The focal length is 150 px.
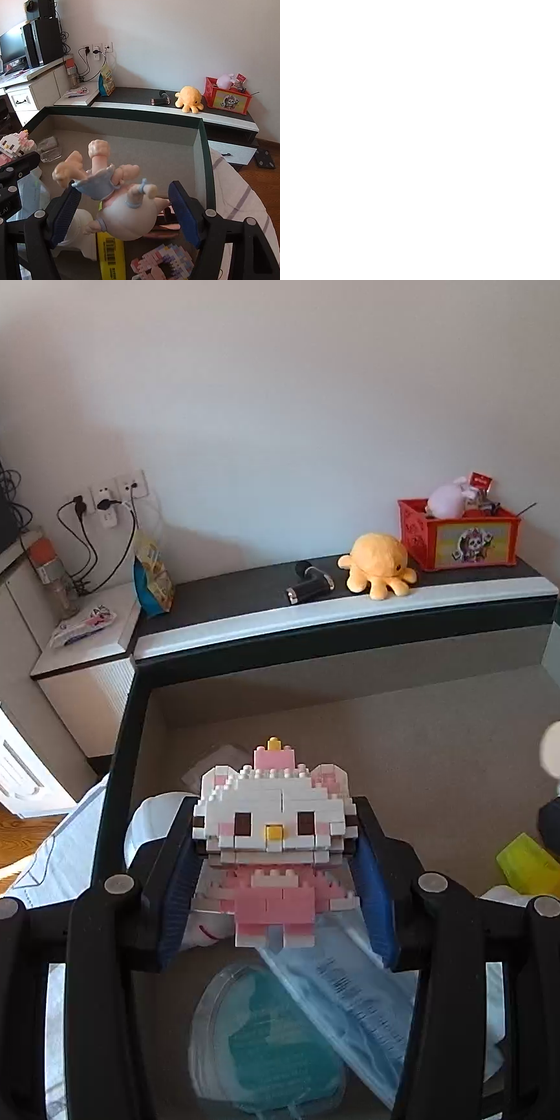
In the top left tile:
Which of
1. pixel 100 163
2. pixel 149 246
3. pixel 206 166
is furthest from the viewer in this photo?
pixel 206 166

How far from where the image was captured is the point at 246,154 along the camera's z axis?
0.957 m

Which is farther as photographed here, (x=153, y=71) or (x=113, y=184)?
(x=153, y=71)

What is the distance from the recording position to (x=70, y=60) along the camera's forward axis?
3.388 feet

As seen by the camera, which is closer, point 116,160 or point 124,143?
point 116,160

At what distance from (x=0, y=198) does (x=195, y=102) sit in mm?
1006

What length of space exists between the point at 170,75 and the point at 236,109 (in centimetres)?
56.6

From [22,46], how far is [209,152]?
1.590 meters

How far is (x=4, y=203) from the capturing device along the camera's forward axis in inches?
2.42

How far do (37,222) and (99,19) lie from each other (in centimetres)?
128.5

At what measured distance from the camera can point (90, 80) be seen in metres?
1.220

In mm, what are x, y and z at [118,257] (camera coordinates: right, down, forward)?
(-17, 111, 113)

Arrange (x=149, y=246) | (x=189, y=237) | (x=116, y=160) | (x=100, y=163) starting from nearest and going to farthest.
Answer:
(x=189, y=237), (x=100, y=163), (x=149, y=246), (x=116, y=160)

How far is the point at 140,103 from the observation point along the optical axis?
1.007 metres

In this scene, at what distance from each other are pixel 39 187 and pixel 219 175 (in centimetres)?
23.9

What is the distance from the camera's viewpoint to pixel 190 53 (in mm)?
964

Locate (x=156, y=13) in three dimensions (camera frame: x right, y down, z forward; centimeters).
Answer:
(14.9, -88.6, 80.9)

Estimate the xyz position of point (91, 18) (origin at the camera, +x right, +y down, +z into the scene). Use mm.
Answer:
(-342, -950, 870)

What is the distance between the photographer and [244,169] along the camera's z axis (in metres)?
1.081

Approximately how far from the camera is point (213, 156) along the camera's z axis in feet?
0.764

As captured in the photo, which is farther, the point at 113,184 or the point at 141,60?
the point at 141,60

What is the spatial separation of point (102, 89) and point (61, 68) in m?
0.389

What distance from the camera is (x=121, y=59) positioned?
1082 mm
